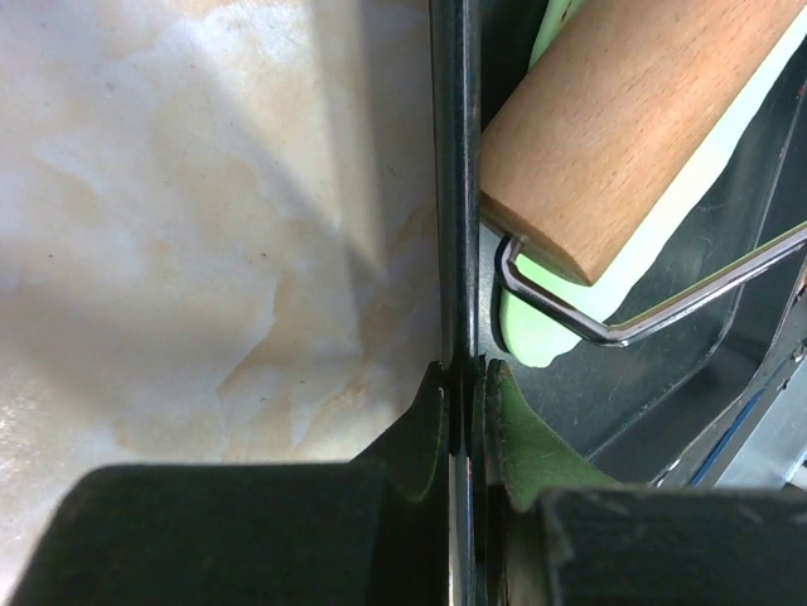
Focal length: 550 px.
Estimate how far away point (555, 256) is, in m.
0.118
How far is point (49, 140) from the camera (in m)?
0.077
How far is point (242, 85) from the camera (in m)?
0.091
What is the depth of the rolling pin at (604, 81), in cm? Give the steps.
Physical size ≈ 3.6 cm
Endpoints: (554, 43), (694, 149)
Size in pixels = sqrt((694 - 554)^2 + (149 - 43)^2) = 176 px
Depth = focal length * physical size / size in pixels = 550 * 3.6 / 176 = 11.2 cm
